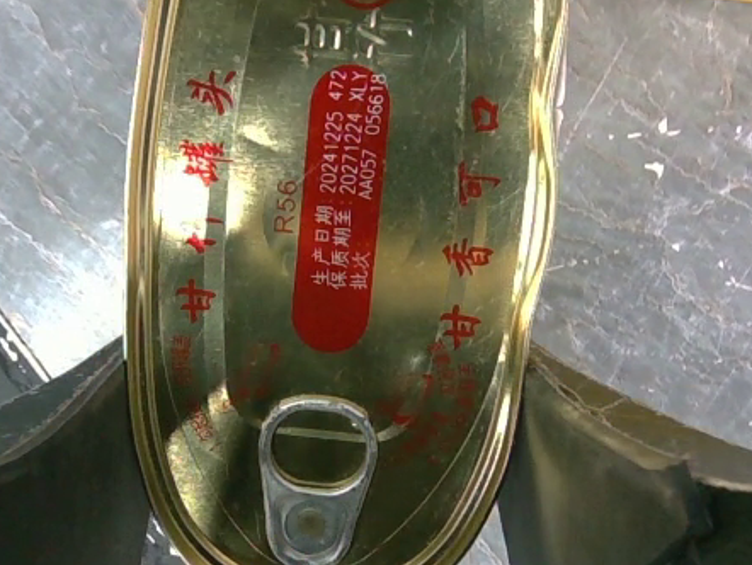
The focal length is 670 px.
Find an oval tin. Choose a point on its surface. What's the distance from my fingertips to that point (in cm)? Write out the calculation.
Where the fingertips would meet: pixel (323, 339), depth: about 14.9 cm
Oval tin: pixel (351, 228), depth: about 11.2 cm
Ahead = object depth - fingertip depth = 11.2 - 14.9 = -3.7 cm
Right of the fingertips: about 0.5 cm
Down from the fingertips: about -2.3 cm
Total distance = sqrt(ahead^2 + right^2 + down^2) = sqrt((-3.7)^2 + 0.5^2 + (-2.3)^2) = 4.4 cm
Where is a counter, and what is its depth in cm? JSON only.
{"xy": [706, 194], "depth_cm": 37.7}
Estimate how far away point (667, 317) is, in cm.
37.5
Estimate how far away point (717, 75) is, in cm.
38.1
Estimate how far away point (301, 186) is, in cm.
11.2
